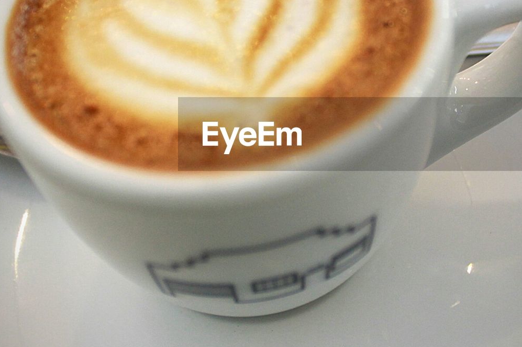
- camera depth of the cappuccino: 7.6 inches.
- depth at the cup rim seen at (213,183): 6.6 inches.
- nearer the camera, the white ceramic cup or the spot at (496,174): The white ceramic cup.
